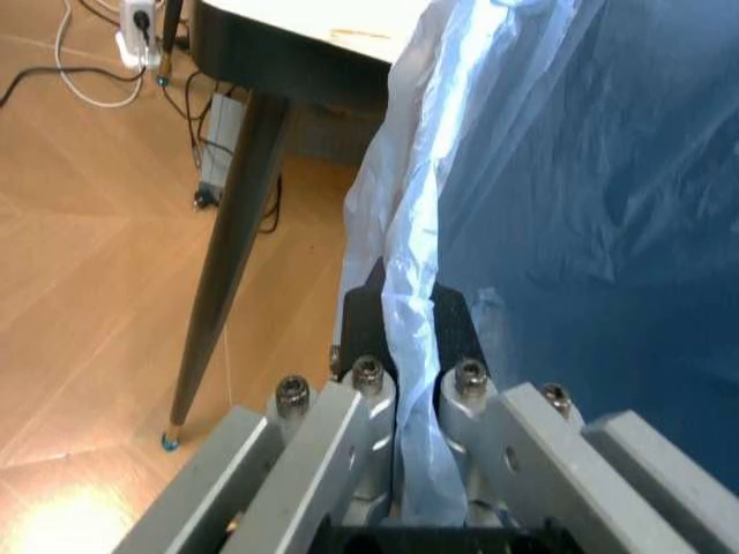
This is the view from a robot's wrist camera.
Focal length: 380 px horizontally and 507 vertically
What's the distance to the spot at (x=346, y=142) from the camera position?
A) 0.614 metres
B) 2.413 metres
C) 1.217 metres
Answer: C
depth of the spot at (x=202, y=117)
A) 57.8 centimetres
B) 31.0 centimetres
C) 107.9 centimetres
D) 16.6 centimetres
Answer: C
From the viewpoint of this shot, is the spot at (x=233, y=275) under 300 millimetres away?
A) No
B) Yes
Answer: A
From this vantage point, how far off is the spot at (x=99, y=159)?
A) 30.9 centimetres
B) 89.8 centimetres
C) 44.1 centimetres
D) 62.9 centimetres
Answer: B
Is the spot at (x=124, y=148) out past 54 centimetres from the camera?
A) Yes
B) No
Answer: A
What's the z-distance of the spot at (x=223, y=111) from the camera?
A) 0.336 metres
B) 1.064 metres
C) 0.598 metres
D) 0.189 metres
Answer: B
